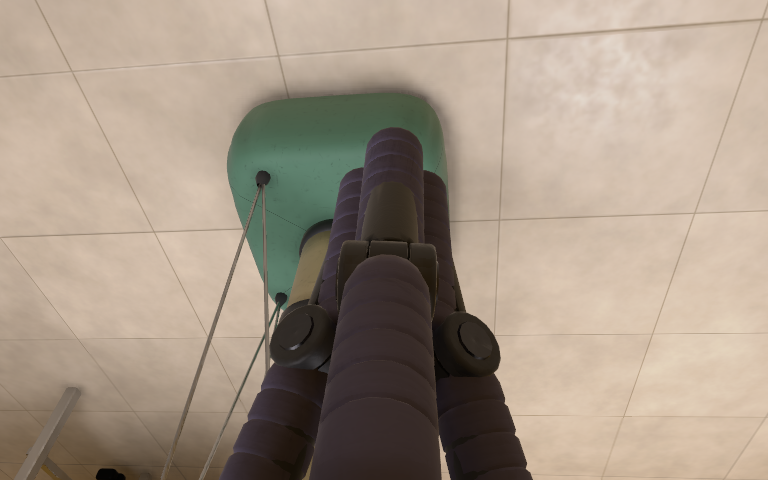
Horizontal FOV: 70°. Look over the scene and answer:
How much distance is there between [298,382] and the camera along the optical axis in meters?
0.10

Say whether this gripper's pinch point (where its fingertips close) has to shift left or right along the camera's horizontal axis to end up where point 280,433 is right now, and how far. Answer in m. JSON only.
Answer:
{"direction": "left", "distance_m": 0.020}

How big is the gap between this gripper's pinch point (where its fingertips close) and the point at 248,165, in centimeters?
95.5

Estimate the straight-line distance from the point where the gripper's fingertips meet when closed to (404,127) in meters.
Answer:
0.91

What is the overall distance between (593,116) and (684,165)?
0.25 metres

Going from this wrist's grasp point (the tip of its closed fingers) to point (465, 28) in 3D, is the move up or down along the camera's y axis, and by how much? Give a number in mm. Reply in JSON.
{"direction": "up", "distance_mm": 389}

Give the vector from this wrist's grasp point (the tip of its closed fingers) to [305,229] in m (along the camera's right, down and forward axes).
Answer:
(-0.165, -0.012, 0.999)

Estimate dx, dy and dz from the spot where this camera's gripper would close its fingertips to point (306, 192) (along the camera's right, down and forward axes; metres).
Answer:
(-0.154, -0.083, 0.934)

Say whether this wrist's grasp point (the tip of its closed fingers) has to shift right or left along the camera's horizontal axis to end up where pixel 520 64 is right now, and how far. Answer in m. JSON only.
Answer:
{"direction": "right", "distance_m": 0.265}

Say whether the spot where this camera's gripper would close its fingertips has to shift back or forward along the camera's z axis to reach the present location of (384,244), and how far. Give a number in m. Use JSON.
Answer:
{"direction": "back", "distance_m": 0.042}

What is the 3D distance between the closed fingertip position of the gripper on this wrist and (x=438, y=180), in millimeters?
13

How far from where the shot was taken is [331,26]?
3.423 ft

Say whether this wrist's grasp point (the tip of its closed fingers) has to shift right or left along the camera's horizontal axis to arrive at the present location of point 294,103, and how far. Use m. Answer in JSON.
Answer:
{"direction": "left", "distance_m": 0.184}

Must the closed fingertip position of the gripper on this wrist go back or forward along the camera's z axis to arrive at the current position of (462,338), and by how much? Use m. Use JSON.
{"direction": "back", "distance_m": 0.030}

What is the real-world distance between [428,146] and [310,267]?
318 mm

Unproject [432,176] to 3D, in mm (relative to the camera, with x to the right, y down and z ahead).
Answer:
(12, -16, 136)

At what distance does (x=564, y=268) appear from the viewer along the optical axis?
142.4cm

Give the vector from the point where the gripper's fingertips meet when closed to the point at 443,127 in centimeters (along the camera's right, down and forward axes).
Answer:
(12.6, -23.2, 103.9)

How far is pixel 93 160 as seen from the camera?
1299 mm

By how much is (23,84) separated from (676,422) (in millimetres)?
2142
